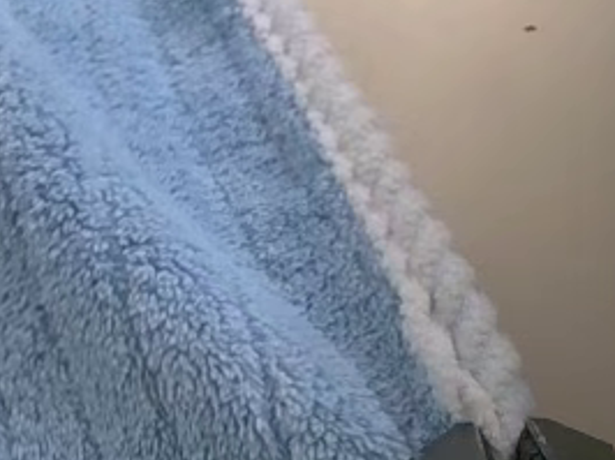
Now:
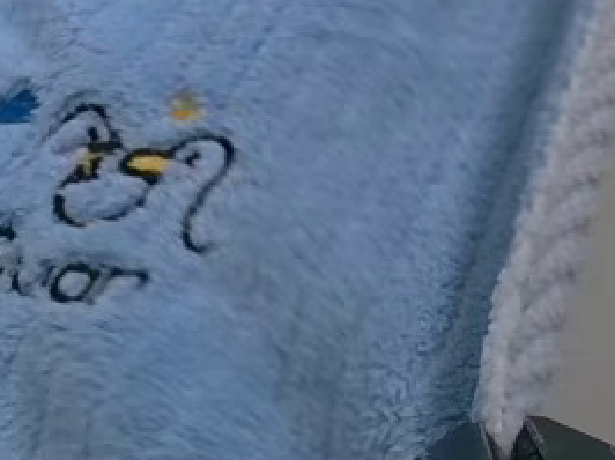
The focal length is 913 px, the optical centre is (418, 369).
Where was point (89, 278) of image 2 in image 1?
moved
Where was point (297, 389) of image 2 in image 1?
moved
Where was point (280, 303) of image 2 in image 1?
moved
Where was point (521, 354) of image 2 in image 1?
moved
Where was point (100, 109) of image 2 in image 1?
out of view
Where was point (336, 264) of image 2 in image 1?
moved
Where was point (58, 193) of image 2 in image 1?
out of view
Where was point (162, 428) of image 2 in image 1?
moved
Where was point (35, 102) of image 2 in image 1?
out of view
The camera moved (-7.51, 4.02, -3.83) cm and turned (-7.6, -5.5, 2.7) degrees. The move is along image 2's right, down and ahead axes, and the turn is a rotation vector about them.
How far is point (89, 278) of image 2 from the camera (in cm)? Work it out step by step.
In image 1: it moved, so can't triangulate
Estimated depth ≈ 12.7 cm
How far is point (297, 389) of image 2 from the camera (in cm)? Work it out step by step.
In image 1: it moved, so can't triangulate
Estimated depth ≈ 11.3 cm
